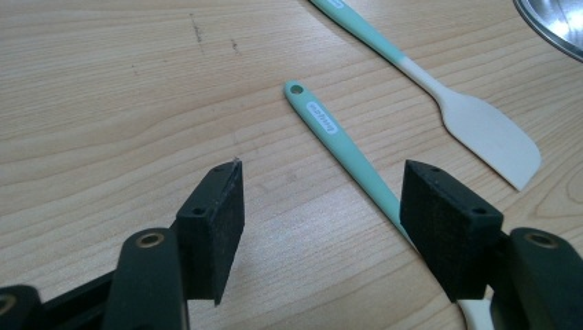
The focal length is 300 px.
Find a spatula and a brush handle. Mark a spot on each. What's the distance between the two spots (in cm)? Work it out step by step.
Spatula: pixel (479, 125), depth ~ 18.4 cm
Brush handle: pixel (322, 124), depth ~ 16.5 cm
Difference in the image plane ~ 9.9 cm
Depth difference = 18.4 - 16.5 = 1.9 cm
Straight-line distance = sqrt(difference in the image plane**2 + depth difference**2) = sqrt(9.9**2 + 1.9**2) = 10.1 cm
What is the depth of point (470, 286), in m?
0.074
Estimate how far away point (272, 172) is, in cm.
15.8
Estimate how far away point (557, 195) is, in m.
0.169
